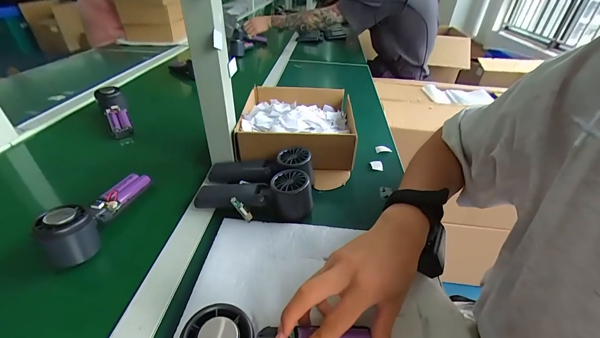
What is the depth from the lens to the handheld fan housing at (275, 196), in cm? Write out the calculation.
Edges: (194, 198), (312, 198)
Real size parallel to the image plane ~ 16.5 cm
Apparent size = 312 - 194 = 118 px
Focal length ~ 280 px
Depth = focal length * real size / apparent size = 280 * 16.5 / 118 = 39.2 cm
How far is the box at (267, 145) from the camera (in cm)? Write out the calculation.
Edges: (236, 138), (357, 138)
Real size parallel to the image plane ~ 24.3 cm
Apparent size = 357 - 236 = 121 px
Depth = focal length * real size / apparent size = 280 * 24.3 / 121 = 56.2 cm
